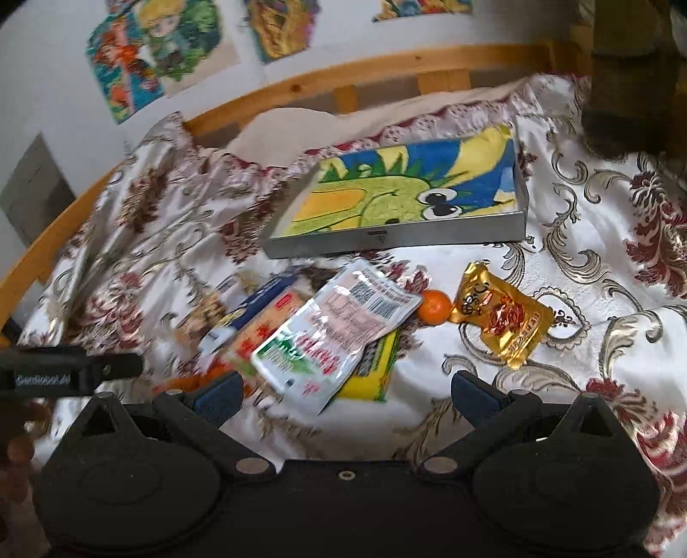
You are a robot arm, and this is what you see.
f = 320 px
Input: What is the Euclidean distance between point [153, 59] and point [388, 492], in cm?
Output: Straight line: 100.3 centimeters.
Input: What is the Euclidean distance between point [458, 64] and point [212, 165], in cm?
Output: Straight line: 55.0 centimeters.
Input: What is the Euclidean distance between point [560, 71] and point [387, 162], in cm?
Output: Straight line: 46.2 centimeters.
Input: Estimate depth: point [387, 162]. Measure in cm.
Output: I'd say 50.4 centimeters.
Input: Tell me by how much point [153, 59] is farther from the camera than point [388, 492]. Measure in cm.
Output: Point [153, 59] sits 51.8 centimeters further back.
